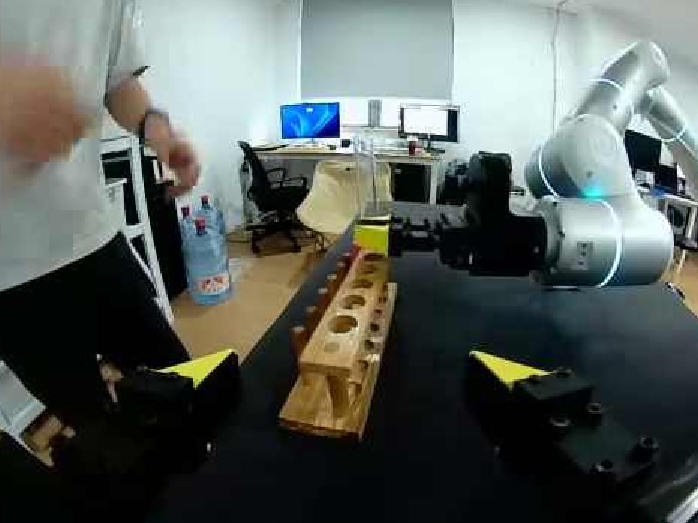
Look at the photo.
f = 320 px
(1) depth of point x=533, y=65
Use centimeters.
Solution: around 213.9 centimeters
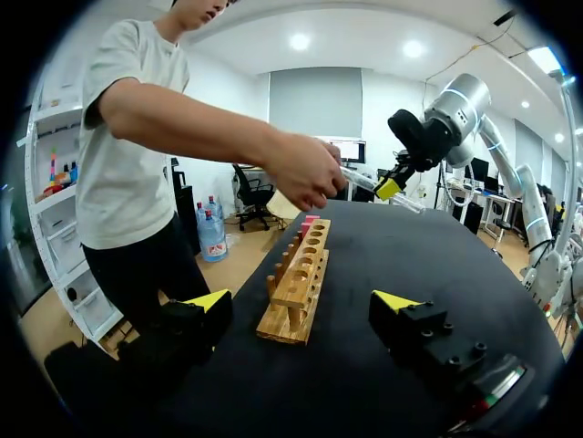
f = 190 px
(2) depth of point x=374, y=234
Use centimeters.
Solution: around 54.5 centimeters
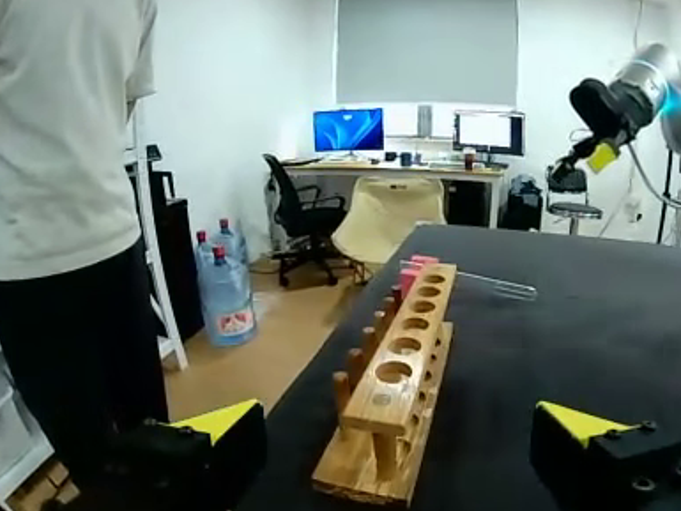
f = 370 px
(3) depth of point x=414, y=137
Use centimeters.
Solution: around 285.7 centimeters
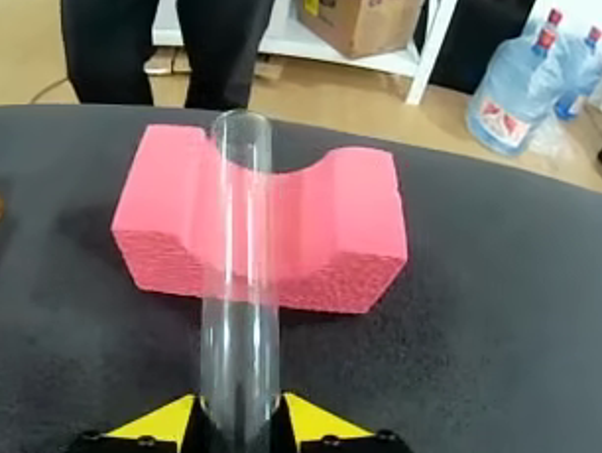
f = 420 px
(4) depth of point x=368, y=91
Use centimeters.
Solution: around 145.3 centimeters
